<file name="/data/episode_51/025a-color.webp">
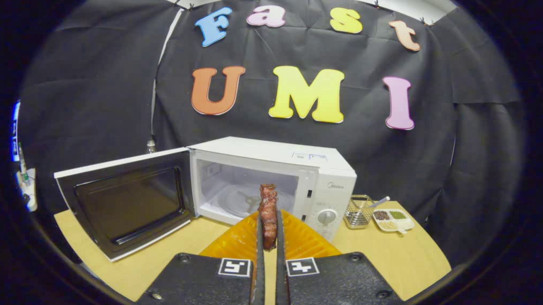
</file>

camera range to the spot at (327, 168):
35.5 cm
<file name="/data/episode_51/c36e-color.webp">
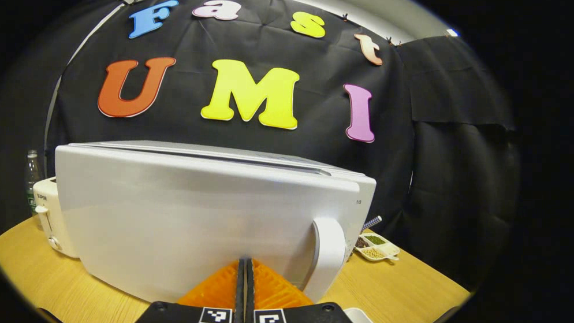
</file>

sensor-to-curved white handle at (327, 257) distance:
11.4 cm
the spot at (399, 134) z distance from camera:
79.0 cm
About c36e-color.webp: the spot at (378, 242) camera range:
44.2 cm
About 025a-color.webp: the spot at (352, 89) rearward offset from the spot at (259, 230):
59.4 cm
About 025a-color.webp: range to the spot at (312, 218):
35.9 cm
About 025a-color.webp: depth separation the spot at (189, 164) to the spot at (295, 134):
36.5 cm
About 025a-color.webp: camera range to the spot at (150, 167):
31.4 cm
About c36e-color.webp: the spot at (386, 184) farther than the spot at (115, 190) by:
65.0 cm
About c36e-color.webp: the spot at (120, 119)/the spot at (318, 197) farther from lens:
the spot at (120, 119)
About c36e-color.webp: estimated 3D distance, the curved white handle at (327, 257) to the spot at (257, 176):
8.5 cm
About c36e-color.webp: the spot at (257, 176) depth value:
12.6 cm
